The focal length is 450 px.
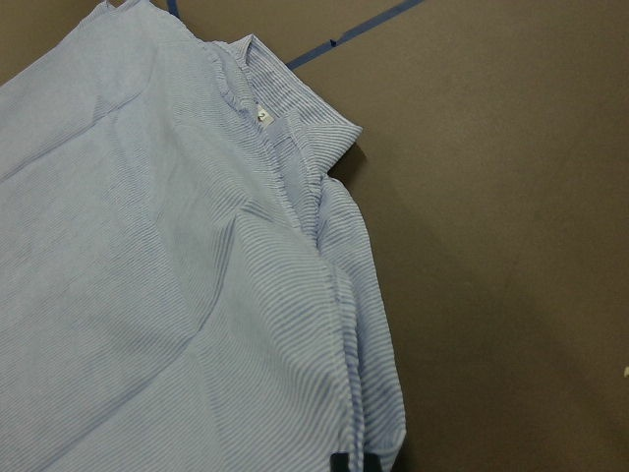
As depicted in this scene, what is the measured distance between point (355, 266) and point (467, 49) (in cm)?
18.5

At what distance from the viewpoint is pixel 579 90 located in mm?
281

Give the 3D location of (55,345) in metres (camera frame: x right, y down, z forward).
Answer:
(-0.173, 0.074, 0.302)

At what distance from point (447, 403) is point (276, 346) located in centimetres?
10.2

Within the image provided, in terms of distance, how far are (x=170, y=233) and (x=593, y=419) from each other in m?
0.26

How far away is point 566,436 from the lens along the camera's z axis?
0.699 ft

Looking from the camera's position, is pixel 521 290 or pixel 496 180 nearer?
pixel 521 290

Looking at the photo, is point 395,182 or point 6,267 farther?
point 6,267

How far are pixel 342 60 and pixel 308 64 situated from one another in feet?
0.10

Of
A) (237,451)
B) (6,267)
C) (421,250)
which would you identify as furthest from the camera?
(6,267)

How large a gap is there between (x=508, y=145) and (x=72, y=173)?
33.3cm

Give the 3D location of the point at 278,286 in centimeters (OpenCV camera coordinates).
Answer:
(-1.7, 2.4, 20.9)

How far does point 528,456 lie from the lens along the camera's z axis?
0.705 feet

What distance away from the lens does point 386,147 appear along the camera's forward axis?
31.1 centimetres

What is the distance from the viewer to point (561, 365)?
226mm

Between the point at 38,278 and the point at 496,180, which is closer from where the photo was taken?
the point at 496,180

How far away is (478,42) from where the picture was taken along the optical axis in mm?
320

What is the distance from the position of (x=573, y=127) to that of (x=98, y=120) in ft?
1.19

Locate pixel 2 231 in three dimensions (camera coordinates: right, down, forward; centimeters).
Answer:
(-26.2, -0.2, 37.8)

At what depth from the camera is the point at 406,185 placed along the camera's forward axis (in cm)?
29.4

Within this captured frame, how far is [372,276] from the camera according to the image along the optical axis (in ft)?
0.81

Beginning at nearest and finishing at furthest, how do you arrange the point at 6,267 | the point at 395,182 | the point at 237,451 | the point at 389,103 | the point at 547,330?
the point at 237,451, the point at 547,330, the point at 395,182, the point at 389,103, the point at 6,267

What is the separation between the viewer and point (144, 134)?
35.9cm
